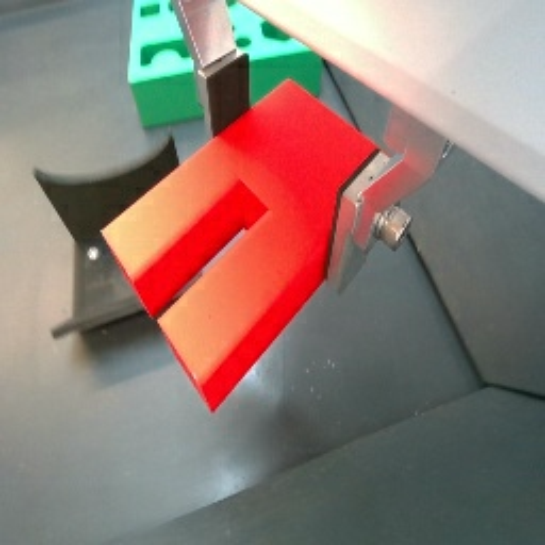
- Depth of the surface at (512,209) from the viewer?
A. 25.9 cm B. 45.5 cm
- A
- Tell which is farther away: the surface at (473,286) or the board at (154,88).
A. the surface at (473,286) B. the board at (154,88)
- B
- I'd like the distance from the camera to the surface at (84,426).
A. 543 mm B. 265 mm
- B
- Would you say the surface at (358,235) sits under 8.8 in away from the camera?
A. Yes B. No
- A
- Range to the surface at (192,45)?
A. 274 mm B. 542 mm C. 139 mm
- C
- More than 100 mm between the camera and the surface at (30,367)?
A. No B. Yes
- B
